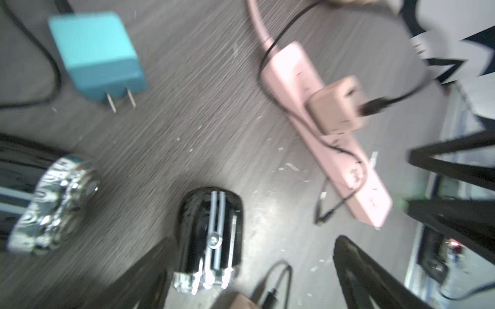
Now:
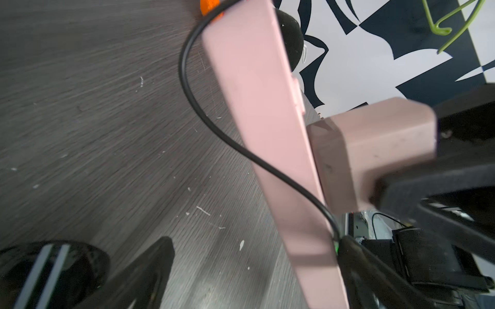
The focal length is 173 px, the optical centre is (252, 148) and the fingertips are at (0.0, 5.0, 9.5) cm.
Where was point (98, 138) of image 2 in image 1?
[215, 111]
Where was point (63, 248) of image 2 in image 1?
[221, 193]
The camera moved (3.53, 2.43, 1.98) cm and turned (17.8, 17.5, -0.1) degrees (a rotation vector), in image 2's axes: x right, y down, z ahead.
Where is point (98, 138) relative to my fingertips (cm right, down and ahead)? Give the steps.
In image 1: (215, 111)
Lens distortion: small
Without the rotation = (215, 111) rotated by (-17.8, -17.5, 0.1) degrees = (155, 165)
Disparity in x = 155 - 98 = 57 px
Pixels from centre = 155 - 252 = -97 px
Depth = (focal length * move right - pixels from centre * move ahead) / disparity = (173 * 3.53 - (-97) * 1.98) / 57 = (610.69 - (-192.06)) / 57 = 802.75 / 57 = 14.1 cm
Right of the camera = (x - centre x) * depth / focal length = (98 - 252) * 14.1 / 173 = -12.6 cm
Down from the camera = (y - centre y) * depth / focal length = (138 - 148) * 14.1 / 173 = -0.8 cm
From the fingertips = (right, down, depth) - fingertips = (-12.6, -0.8, 14.1) - (0.0, 5.0, 9.5) = (-12.6, -5.8, 4.6) cm
If I closed now, would that point be between the fingertips? no
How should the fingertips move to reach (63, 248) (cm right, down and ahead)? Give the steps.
In image 1: (221, 193)
Lens distortion: small
Without the rotation = (221, 193) rotated by (-17.8, -17.5, 0.1) degrees = (150, 268)
Disparity in x = 150 - 63 = 87 px
Pixels from centre = 150 - 252 = -102 px
Depth = (focal length * move right - pixels from centre * move ahead) / disparity = (173 * 3.53 - (-102) * 1.98) / 87 = (610.69 - (-201.96)) / 87 = 812.65 / 87 = 9.3 cm
Right of the camera ≈ -10.2 cm
Down from the camera ≈ 5.1 cm
From the fingertips = (right, down, depth) - fingertips = (-10.2, 5.1, 9.3) - (0.0, 5.0, 9.5) = (-10.2, 0.1, -0.2) cm
If I closed now, would that point be between the fingertips? no
